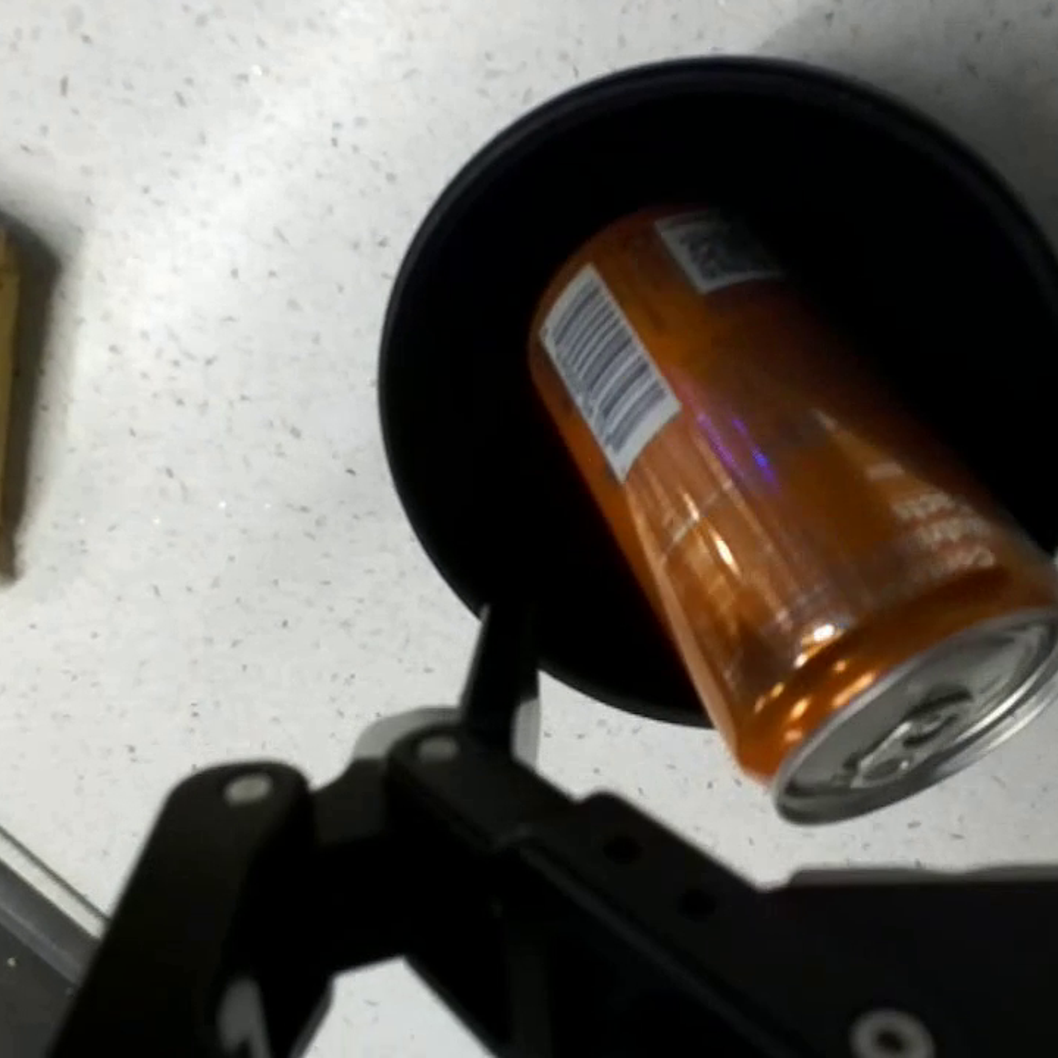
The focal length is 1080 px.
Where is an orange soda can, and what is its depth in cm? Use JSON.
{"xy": [800, 498], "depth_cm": 15.0}
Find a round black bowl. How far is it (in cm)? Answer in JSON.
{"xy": [460, 397], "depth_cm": 20.0}
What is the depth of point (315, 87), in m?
0.228
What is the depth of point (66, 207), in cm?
25.2
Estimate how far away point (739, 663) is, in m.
0.149
